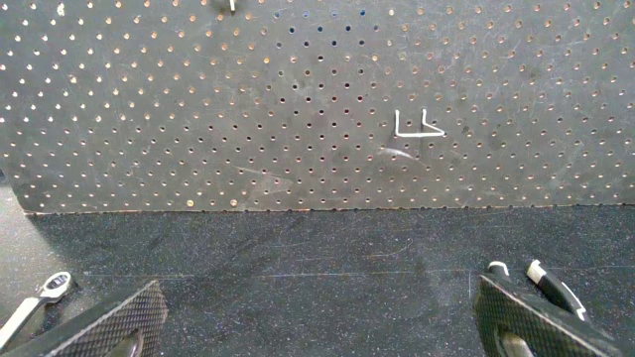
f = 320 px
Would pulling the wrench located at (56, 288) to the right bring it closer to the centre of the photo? yes
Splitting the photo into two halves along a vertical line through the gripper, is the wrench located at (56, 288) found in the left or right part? left
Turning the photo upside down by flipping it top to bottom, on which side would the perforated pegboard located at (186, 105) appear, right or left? left
